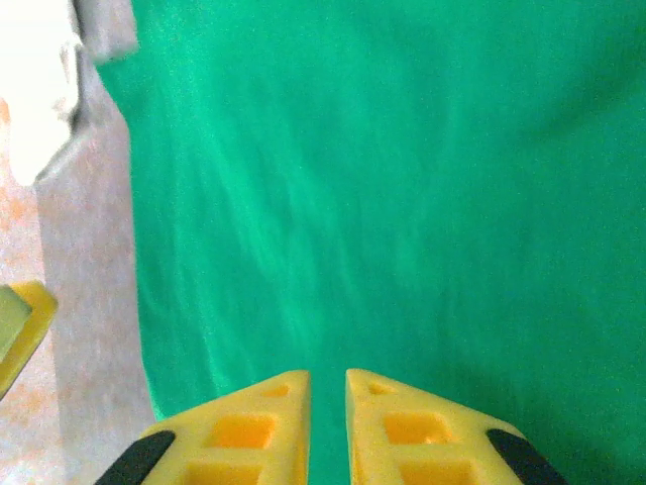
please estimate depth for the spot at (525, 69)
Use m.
0.085m

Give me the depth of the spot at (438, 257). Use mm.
103mm

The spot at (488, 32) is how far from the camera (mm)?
90mm

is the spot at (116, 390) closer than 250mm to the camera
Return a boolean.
false

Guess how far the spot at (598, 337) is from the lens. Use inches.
3.1in

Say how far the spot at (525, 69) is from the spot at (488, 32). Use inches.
0.5in

